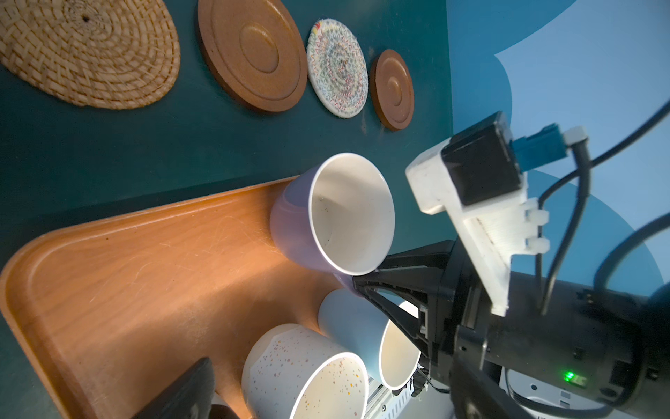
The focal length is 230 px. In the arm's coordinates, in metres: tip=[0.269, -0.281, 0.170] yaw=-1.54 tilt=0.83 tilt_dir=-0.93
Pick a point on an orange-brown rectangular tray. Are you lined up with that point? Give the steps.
Orange-brown rectangular tray: pixel (126, 271)
Where the gripper would land if lowered vertically: (211, 286)
Offset right in the picture: about -0.056 m
Offset up in the picture: about 0.021 m
Picture right, in the arm's axes = (cos(yaw), sin(yaw)) = (cos(-1.54), sin(-1.54)) = (0.031, -1.000)
Picture up, in the arm's axes = (-sin(yaw), cos(yaw)) = (1.000, 0.031)
Move = offset right * picture right + offset up * picture up = -0.056 * (0.031, -1.000) + 0.021 * (1.000, 0.031) = (0.019, 0.057) m
New position = tip + move = (0.269, -0.281) + (0.019, 0.057) = (0.288, -0.224) m
Length of the move = sqrt(0.019^2 + 0.057^2) = 0.060 m
Lined up (within 0.02 m)? 0.060 >= 0.02, so no
